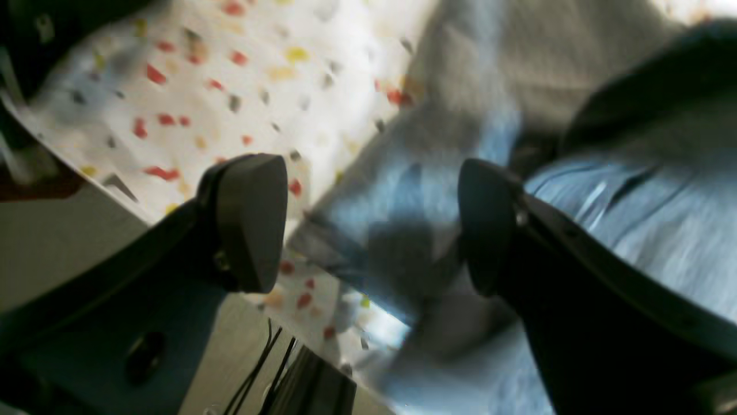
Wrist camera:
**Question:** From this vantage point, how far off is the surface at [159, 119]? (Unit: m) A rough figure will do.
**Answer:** 0.20 meters

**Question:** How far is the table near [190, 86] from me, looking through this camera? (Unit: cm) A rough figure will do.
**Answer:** 19 centimeters

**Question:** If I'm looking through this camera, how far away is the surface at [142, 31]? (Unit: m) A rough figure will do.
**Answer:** 0.19 meters

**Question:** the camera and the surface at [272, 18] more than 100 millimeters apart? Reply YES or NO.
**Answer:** YES

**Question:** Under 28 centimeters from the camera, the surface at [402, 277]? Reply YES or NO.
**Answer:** YES

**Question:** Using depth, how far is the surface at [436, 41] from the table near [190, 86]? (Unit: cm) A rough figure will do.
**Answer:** 15 centimeters

